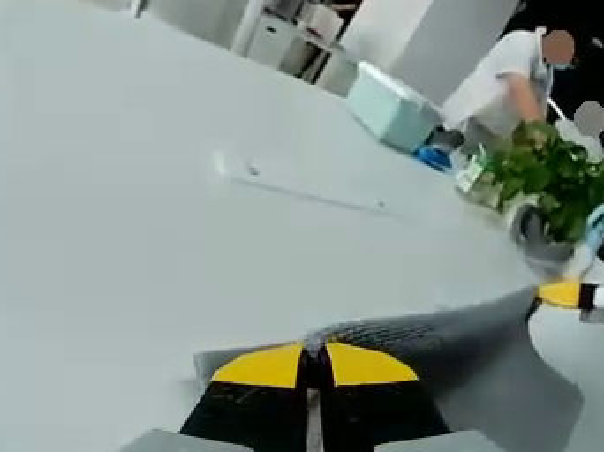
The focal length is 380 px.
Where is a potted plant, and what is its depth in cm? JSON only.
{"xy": [541, 179], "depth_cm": 73.9}
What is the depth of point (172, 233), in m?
0.255
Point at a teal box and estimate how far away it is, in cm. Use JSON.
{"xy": [385, 106], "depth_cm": 85.5}
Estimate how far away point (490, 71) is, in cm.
156.5
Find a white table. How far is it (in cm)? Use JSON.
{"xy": [11, 205], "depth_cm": 17.8}
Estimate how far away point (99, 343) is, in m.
0.151
